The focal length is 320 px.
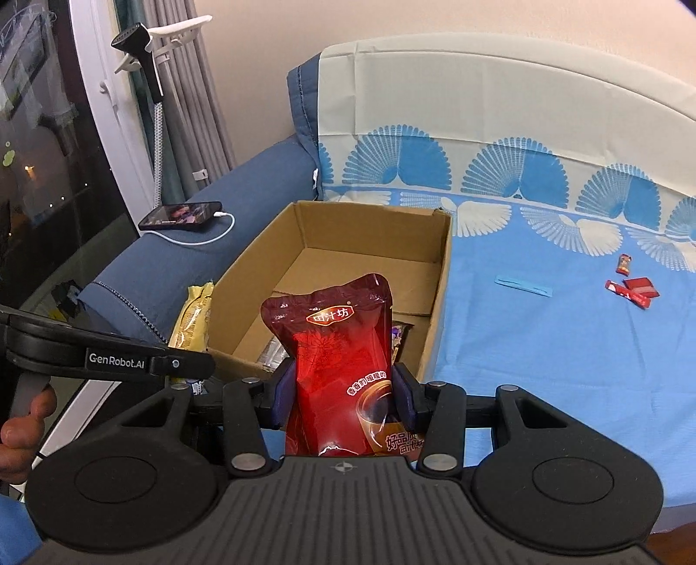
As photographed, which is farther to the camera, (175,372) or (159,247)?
(159,247)

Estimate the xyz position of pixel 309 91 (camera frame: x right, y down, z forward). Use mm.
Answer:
(-90, -512, 727)

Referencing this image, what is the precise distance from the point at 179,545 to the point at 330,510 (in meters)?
0.03

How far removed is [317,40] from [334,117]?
1.085 feet

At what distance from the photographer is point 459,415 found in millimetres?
75

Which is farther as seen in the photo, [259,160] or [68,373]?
[259,160]

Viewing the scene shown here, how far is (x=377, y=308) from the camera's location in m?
0.16

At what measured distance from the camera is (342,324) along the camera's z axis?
157 mm

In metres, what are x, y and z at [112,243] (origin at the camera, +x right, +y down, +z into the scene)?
(-0.994, -0.201, 1.136)

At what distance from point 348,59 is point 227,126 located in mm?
631

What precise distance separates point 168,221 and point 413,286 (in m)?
0.44

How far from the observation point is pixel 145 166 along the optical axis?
1.01 metres

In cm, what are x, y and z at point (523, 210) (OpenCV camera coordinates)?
(43.1, -19.3, 68.5)

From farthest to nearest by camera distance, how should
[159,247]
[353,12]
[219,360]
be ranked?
[353,12]
[159,247]
[219,360]

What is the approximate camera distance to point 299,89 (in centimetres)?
73.2

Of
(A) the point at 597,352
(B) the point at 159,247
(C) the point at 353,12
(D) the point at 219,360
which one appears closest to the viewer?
(D) the point at 219,360

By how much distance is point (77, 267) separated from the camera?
1115 millimetres

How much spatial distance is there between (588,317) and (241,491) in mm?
579

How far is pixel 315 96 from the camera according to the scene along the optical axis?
2.388ft

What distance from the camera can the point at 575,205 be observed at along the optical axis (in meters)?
0.64

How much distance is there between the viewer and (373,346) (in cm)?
14.6

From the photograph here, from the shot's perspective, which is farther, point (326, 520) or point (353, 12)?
point (353, 12)

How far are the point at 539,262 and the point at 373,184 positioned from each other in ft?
1.48
